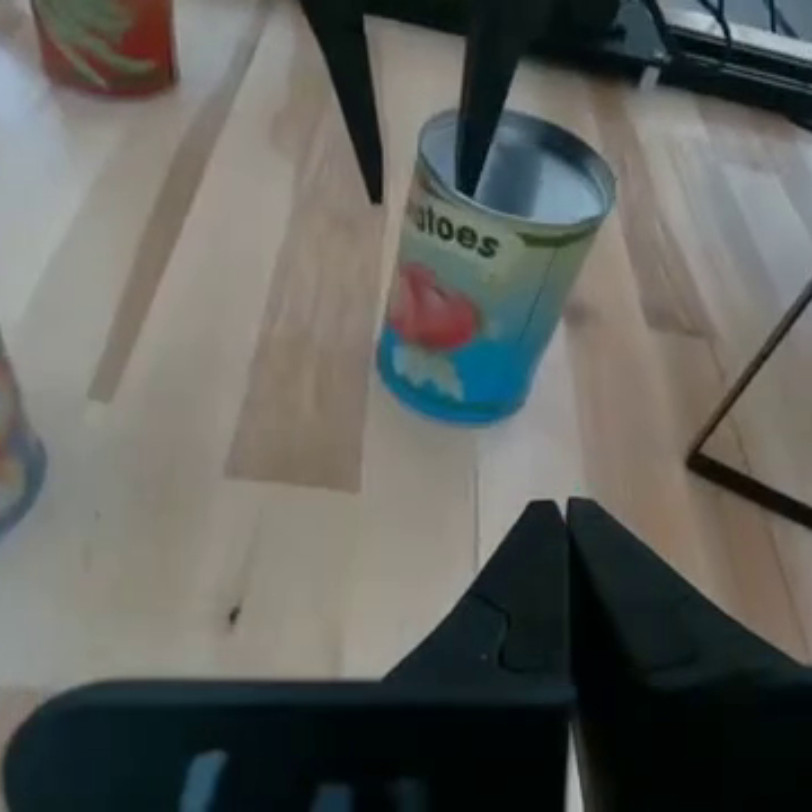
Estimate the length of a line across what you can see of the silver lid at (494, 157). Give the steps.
True size ≈ 6.5 cm
Opposite edges: (421, 130), (611, 202)
Size in pixels = √((611 - 421)² + (202 - 130)²) = 203 px
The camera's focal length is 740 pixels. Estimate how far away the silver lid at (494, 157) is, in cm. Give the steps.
Depth = focal length · true size / size in pixels = 740 · 6.5 / 203 = 23.7 cm
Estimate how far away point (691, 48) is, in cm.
58.0
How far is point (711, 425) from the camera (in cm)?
29.5
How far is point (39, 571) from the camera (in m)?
0.218
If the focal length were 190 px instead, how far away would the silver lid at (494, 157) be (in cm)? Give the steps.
Depth = focal length · true size / size in pixels = 190 · 6.5 / 203 = 6.1 cm
